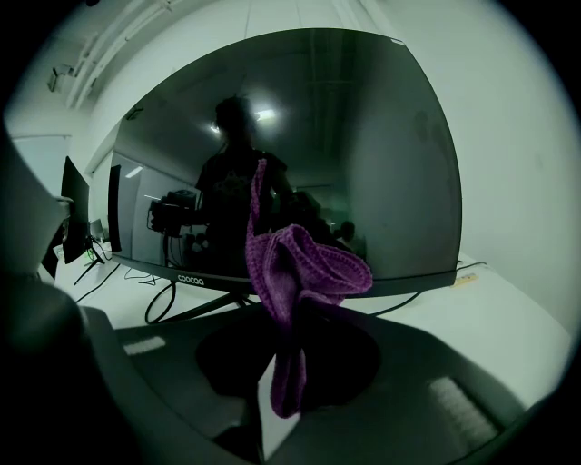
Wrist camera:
Give the pixel coordinates of the purple cloth. If something is missing from the image, reply N/A.
[300, 273]

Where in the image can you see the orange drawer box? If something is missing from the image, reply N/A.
N/A

